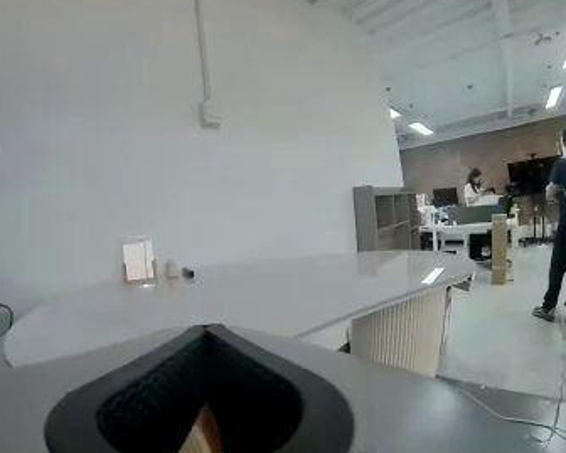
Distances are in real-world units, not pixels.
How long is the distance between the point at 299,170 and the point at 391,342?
32.40 inches

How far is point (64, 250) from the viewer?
0.541 m

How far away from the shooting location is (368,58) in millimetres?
1952

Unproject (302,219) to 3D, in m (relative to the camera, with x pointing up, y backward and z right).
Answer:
(0.031, -1.231, 0.093)

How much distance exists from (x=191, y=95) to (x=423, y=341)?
1.082 meters

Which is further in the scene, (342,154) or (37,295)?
(342,154)

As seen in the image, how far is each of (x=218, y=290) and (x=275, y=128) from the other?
2.592ft

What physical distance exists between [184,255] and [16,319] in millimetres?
555

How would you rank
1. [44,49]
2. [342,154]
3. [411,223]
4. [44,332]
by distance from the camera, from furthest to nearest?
1. [411,223]
2. [342,154]
3. [44,49]
4. [44,332]

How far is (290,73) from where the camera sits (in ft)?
3.970

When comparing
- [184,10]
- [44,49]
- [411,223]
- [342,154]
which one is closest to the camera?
[44,49]

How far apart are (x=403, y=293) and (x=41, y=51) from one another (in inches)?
46.39

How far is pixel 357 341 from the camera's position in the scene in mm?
770

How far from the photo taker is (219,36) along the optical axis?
2.958ft

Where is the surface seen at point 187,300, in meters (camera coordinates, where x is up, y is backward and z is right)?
(-0.176, -0.551, -0.212)

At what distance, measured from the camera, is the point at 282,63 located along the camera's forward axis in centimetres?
116.9

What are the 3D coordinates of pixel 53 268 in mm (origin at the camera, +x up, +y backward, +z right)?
(-138, -517, -617)

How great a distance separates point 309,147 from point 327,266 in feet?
2.265

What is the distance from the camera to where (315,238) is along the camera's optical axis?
1302mm

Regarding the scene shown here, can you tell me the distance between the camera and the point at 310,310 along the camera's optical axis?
0.488 metres

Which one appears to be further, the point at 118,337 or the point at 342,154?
the point at 342,154

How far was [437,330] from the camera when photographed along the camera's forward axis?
0.678m
